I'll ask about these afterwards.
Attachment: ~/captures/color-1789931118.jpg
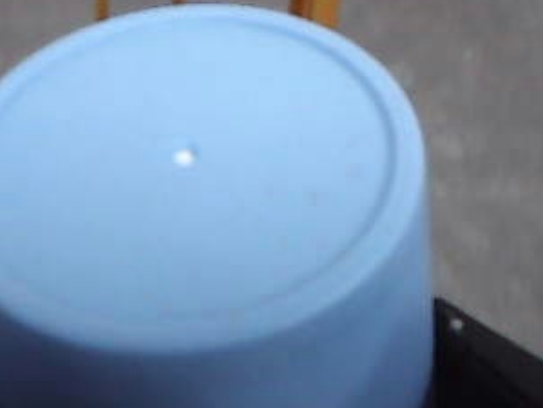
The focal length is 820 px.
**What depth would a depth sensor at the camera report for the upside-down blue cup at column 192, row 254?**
3 inches

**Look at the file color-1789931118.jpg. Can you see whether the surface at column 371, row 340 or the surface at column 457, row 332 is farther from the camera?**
The surface at column 457, row 332

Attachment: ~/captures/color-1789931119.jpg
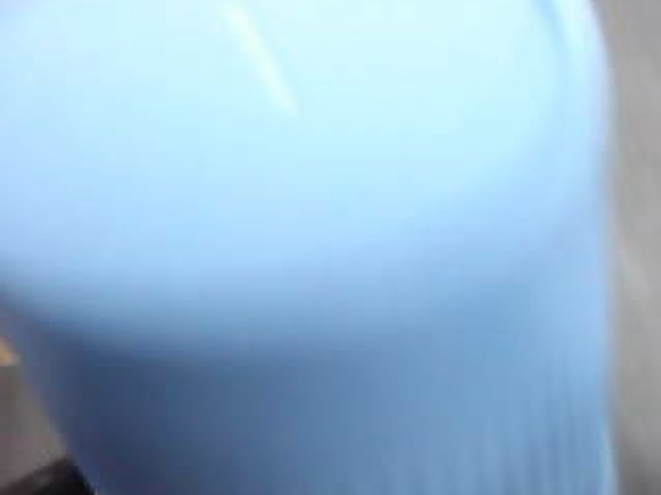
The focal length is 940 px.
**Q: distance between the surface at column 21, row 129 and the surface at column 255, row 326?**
1 inch

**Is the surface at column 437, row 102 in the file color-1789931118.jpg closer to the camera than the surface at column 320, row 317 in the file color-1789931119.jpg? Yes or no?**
No

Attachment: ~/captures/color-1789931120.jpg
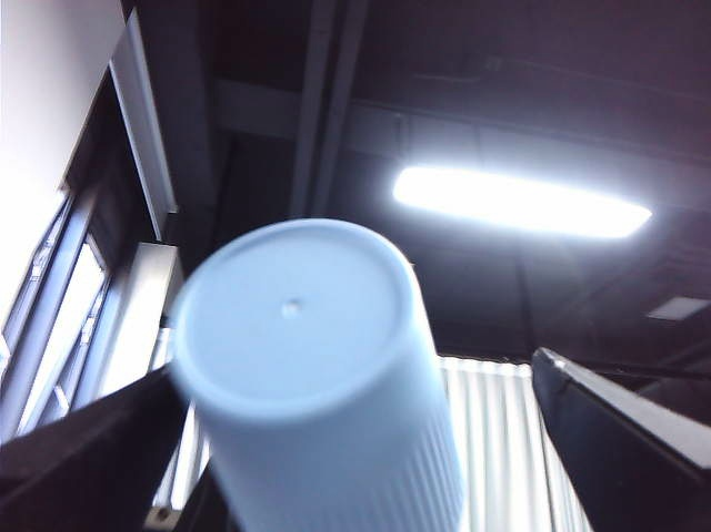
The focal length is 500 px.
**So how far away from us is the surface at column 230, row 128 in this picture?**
107 inches

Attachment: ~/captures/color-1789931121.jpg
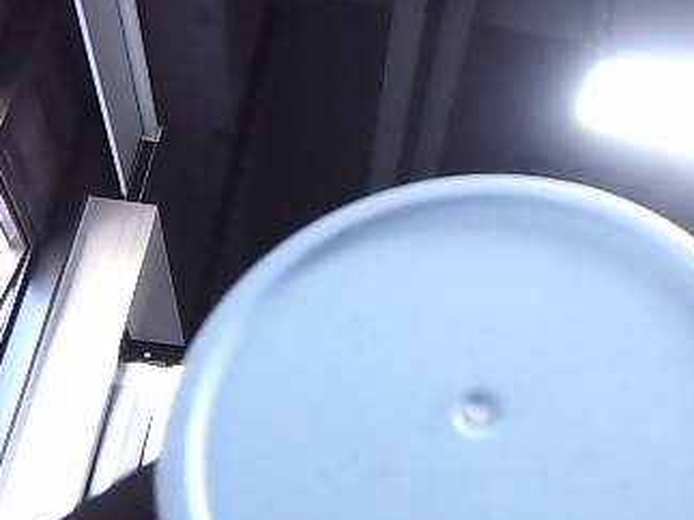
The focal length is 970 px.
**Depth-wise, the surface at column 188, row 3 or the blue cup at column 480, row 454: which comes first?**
The blue cup at column 480, row 454

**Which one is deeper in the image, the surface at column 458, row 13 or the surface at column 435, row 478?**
The surface at column 458, row 13

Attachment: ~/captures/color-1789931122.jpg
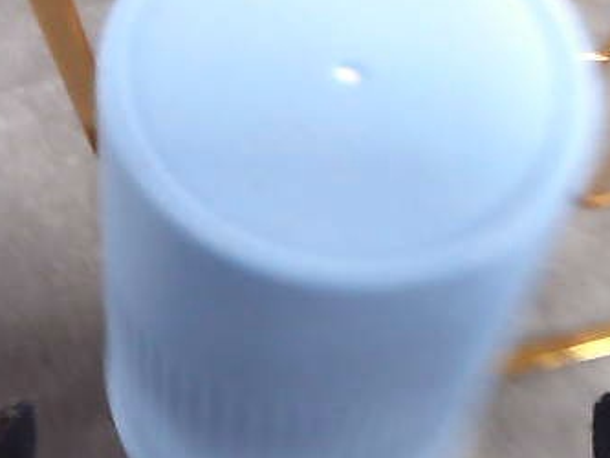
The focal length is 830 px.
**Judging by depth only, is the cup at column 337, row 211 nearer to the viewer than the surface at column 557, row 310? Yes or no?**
Yes

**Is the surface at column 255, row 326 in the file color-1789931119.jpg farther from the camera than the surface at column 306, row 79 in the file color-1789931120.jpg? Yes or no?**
No

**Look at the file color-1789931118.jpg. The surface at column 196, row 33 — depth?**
4 inches

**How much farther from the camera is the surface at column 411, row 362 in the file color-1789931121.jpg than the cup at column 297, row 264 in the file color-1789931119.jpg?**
1 inch

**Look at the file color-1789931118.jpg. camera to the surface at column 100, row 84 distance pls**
4 inches

